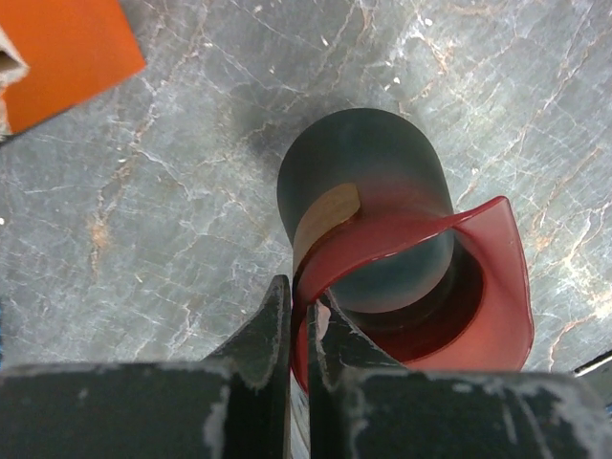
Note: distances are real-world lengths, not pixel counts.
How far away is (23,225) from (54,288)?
4.6 centimetres

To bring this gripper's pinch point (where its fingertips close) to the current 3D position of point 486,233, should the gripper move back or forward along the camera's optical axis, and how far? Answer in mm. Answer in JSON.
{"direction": "back", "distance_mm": 28}

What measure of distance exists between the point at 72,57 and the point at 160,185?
11.1cm

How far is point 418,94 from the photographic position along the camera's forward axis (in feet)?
0.741

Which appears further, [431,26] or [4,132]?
[431,26]

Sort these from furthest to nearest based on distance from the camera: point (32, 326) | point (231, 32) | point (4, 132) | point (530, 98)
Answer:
point (32, 326)
point (530, 98)
point (231, 32)
point (4, 132)

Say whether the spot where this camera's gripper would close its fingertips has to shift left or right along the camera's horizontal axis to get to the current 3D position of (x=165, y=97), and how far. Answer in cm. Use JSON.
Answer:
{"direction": "left", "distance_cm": 7.1}

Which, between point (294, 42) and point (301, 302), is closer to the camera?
point (301, 302)

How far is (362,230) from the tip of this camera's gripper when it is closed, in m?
0.034

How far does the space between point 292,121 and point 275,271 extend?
0.098 metres

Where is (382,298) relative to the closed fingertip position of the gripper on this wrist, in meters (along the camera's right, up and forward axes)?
(0.032, -0.008, 0.015)

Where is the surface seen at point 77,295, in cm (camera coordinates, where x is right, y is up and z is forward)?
(-14.9, -4.3, 26.9)

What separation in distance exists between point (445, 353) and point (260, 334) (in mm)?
92

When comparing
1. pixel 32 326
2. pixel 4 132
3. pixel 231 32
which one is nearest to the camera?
pixel 4 132

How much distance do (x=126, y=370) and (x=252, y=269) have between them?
9.34 inches

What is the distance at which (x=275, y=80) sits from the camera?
0.217m

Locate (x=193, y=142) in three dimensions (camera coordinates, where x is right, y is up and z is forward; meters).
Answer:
(-0.062, 0.048, 0.229)

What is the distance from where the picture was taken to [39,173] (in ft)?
0.755

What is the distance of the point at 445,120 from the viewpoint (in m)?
0.234

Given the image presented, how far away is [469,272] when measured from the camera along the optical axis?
0.498 feet

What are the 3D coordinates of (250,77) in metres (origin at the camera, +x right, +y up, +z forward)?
(-0.029, 0.079, 0.215)

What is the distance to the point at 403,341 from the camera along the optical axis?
163mm

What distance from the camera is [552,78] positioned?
0.746ft

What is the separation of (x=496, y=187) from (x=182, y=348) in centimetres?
23.9

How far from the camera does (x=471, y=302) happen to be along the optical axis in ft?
0.497

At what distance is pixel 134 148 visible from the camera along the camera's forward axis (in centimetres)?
22.8

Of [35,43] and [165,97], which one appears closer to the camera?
[35,43]
